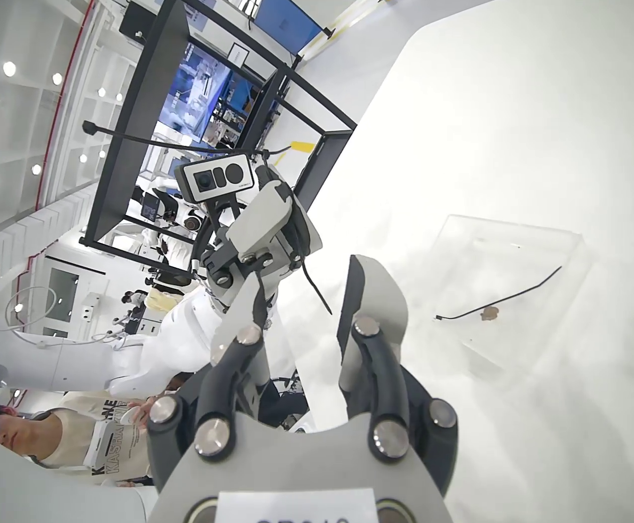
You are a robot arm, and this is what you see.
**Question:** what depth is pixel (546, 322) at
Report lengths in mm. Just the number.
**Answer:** 166

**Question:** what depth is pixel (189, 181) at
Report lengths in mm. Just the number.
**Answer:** 200

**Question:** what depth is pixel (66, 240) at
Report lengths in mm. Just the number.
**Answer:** 3538

